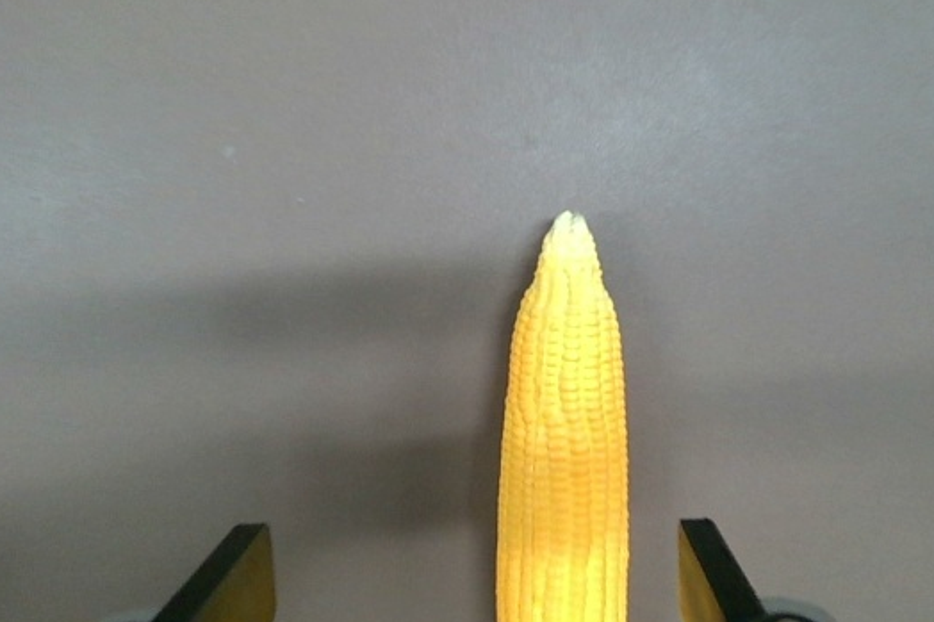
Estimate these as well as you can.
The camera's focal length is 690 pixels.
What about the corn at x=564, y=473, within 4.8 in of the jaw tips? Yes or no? yes
